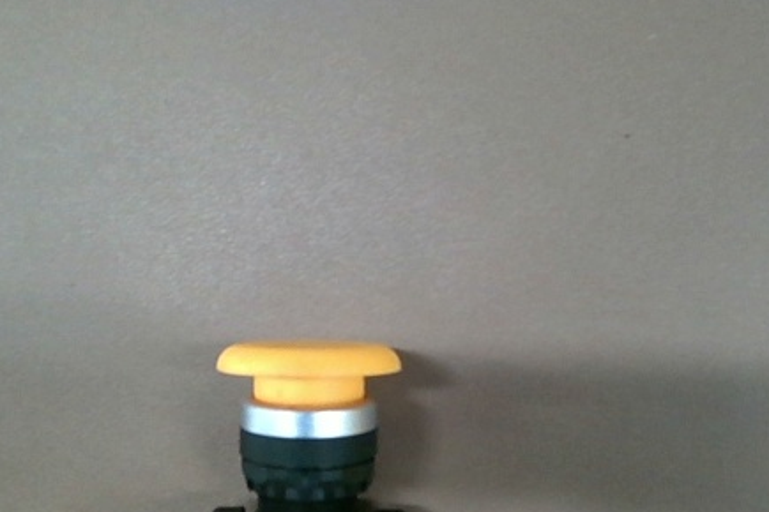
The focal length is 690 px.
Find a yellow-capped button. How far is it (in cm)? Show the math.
Position in the image: (301, 373)
Edges: (234, 375), (382, 375)
Apparent span = 382 - 234 = 148 px
Physical span ≈ 3.0 cm
Distance = focal length × physical span / apparent span = 690 × 3.0 / 148 = 14.0 cm
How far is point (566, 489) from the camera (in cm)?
15.8
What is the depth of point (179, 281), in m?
0.172
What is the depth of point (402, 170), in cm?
16.4
